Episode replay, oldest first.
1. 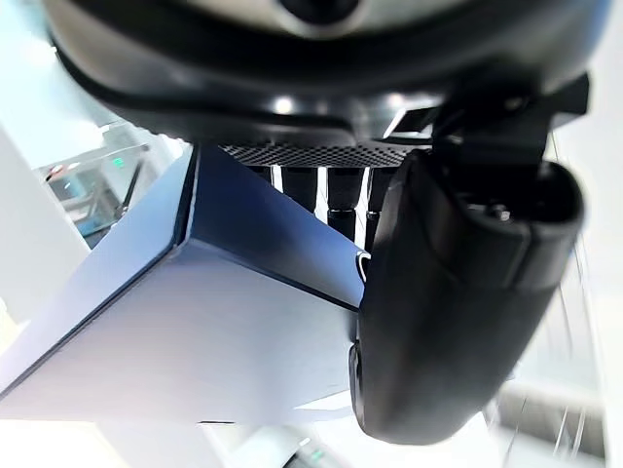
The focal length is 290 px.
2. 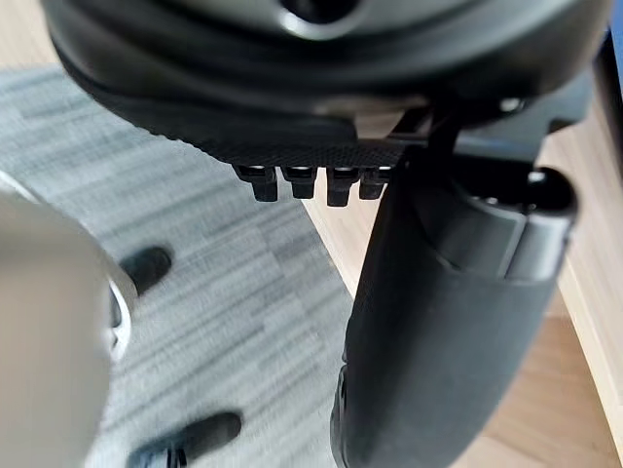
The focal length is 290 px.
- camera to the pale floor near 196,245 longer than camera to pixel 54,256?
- Yes.
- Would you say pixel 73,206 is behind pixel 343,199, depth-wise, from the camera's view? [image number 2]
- Yes.
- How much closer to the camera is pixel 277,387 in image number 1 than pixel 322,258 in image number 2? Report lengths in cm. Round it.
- 55 cm.
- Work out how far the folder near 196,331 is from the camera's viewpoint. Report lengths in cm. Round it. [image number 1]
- Roughly 8 cm.
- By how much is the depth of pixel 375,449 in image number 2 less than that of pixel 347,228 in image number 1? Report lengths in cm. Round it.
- 8 cm.
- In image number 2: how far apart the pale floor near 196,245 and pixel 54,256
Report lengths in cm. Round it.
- Roughly 43 cm.
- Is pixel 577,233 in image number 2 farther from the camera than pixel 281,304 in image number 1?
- Yes.
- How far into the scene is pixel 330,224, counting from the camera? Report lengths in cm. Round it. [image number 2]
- Roughly 64 cm.
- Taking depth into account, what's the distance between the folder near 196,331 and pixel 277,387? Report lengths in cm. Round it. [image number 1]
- Roughly 6 cm.
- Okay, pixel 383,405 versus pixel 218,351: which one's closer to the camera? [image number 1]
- Pixel 383,405.
